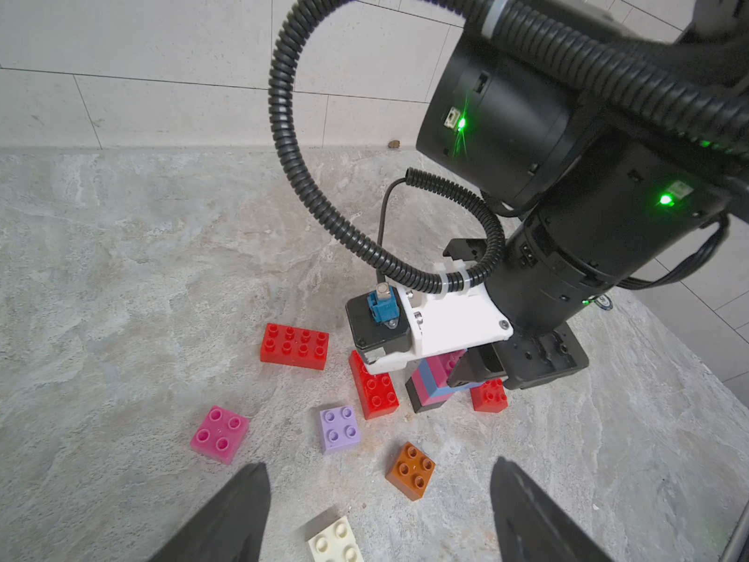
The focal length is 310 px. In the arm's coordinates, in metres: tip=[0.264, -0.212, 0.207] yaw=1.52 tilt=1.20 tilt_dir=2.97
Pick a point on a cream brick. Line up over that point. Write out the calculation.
Cream brick: pixel (337, 540)
Spot straight below the gripper: (311, 537)
Offset right in the picture ≈ 0.019 m
Offset up in the picture ≈ -0.002 m
Picture right, in the arm's axes = (cos(yaw), sin(yaw)) = (cos(1.52), sin(1.52)) = (0.051, 0.999)
Picture up, in the arm's axes = (-sin(yaw), cos(yaw)) = (-0.999, 0.051)
Move = offset right × picture right + offset up × picture up = 0.019 × (0.051, 0.999) + (-0.002) × (-0.999, 0.051) = (0.003, 0.019) m
Target = tip + move = (0.264, -0.212) + (0.003, 0.019) = (0.267, -0.193) m
Length of the move = √(0.003² + 0.019²) = 0.019 m
Already lined up (within 0.02 m)? 0.019 < 0.02, so yes
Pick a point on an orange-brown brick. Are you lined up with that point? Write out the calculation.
Orange-brown brick: pixel (410, 469)
Spot straight below the gripper: (311, 537)
Offset right in the picture ≈ 0.078 m
Offset up in the picture ≈ 0.045 m
Picture right, in the arm's axes = (cos(yaw), sin(yaw)) = (cos(1.52), sin(1.52)) = (0.051, 0.999)
Picture up, in the arm's axes = (-sin(yaw), cos(yaw)) = (-0.999, 0.051)
Move = offset right × picture right + offset up × picture up = 0.078 × (0.051, 0.999) + 0.045 × (-0.999, 0.051) = (-0.041, 0.080) m
Target = tip + move = (0.264, -0.212) + (-0.041, 0.080) = (0.223, -0.132) m
Length of the move = √((-0.041)² + 0.080²) = 0.090 m
Lined up (within 0.02 m)? 0.090 ≥ 0.02, so no
